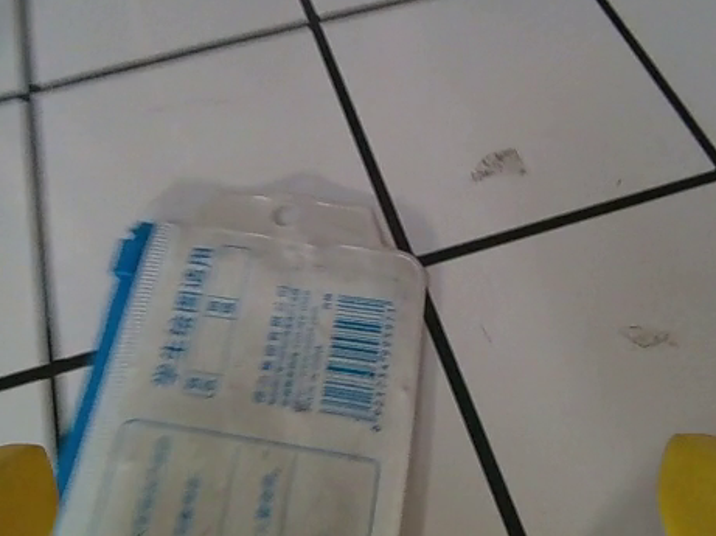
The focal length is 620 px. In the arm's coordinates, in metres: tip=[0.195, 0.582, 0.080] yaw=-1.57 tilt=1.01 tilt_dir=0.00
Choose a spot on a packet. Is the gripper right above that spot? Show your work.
Packet: pixel (261, 443)
Going straight down, the gripper lands at: (355, 522)
Offset right in the image ≈ -0.022 m
Offset up in the image ≈ 0.018 m
Image right, in the arm's axes = (cos(yaw), sin(yaw)) = (cos(-1.57), sin(-1.57)) = (0.001, -1.000)
Image up, in the arm's axes = (-sin(yaw), cos(yaw)) = (1.000, 0.001)
Move = offset right × image right + offset up × image up = -0.022 × (0.001, -1.000) + 0.018 × (1.000, 0.001) = (0.018, 0.022) m
New position = tip + move = (0.195, 0.582) + (0.018, 0.022) = (0.213, 0.604) m
Distance to move = √(0.018² + 0.022²) = 0.028 m
Lined up (within 0.02 m)? 0.028 ≥ 0.02, so no
